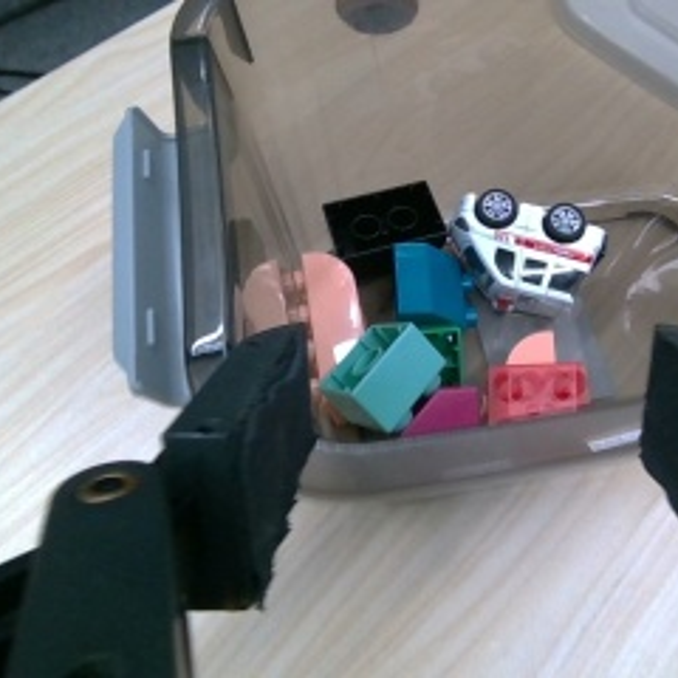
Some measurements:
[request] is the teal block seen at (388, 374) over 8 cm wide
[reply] no
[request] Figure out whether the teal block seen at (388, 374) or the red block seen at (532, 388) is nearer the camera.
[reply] the teal block
